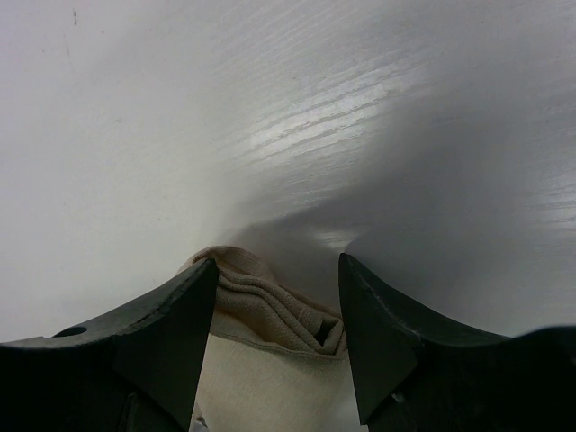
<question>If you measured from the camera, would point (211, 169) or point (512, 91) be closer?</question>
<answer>Point (512, 91), by the look of it.</answer>
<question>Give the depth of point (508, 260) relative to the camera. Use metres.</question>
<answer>The camera is 0.118 m from point (508, 260).</answer>
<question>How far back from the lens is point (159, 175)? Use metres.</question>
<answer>Around 0.186 m.</answer>
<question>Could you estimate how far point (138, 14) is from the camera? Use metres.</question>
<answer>The depth is 0.153 m.</answer>
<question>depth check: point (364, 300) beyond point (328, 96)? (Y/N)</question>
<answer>N</answer>
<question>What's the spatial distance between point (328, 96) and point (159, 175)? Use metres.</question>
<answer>Looks like 0.103 m.</answer>
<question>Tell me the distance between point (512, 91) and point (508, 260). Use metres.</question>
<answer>I get 0.054 m.</answer>
